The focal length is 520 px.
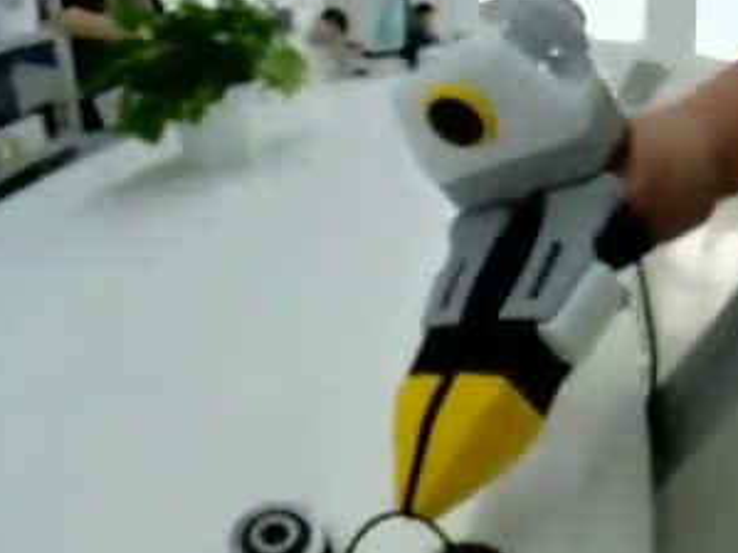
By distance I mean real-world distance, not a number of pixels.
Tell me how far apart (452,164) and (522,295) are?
6.2cm

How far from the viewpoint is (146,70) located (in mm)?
710

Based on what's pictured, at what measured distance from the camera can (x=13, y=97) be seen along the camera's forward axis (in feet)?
7.315

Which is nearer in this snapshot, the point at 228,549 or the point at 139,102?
the point at 228,549

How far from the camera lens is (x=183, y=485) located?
246 mm

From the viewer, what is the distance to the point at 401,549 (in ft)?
0.670

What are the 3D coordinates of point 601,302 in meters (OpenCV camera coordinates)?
(0.072, 0.006, 0.153)

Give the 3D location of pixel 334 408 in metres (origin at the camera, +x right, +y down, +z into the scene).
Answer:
(-0.020, 0.075, 0.292)

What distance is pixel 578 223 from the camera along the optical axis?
169 millimetres

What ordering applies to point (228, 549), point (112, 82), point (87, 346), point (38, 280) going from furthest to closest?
point (112, 82) → point (38, 280) → point (87, 346) → point (228, 549)

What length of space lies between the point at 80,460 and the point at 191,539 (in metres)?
0.104

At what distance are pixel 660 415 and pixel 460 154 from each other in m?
0.203

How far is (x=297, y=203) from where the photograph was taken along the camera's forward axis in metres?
0.609

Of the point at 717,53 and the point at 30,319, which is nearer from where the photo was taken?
the point at 30,319

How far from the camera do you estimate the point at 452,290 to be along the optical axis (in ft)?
0.662

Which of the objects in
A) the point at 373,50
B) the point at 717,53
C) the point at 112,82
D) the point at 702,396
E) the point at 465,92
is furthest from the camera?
the point at 717,53

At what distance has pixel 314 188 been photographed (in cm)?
65.2

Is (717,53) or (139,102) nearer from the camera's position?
(139,102)

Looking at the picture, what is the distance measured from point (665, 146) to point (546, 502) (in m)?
0.172

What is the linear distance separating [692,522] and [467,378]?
19.4 centimetres

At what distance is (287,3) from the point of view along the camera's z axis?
3806 millimetres

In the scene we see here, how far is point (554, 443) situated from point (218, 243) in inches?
15.66

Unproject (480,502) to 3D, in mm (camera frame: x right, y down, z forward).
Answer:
(52, 104, 223)
